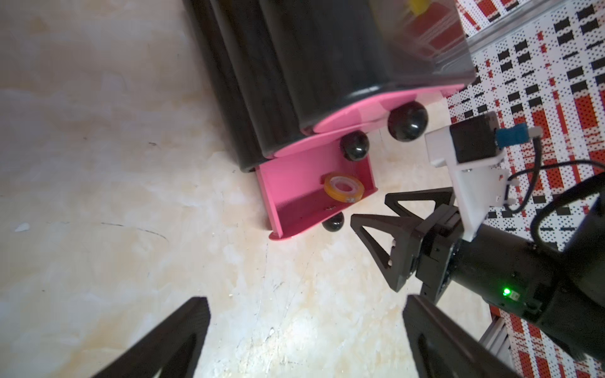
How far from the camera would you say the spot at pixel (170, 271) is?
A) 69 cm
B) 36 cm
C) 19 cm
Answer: C)
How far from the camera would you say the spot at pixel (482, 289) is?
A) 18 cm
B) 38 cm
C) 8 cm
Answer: A)
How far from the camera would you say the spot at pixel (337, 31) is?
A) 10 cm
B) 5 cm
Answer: A)
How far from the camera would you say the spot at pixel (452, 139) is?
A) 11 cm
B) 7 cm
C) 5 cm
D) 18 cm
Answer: D)
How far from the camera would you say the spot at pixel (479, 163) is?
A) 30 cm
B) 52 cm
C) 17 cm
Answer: C)
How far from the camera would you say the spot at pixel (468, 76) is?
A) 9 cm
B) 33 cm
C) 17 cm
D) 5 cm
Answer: C)
